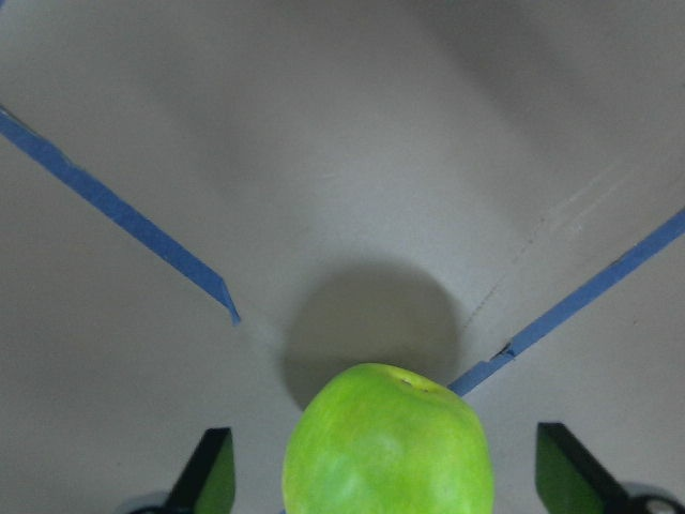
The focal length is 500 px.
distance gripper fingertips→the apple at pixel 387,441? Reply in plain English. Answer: About 11 millimeters.
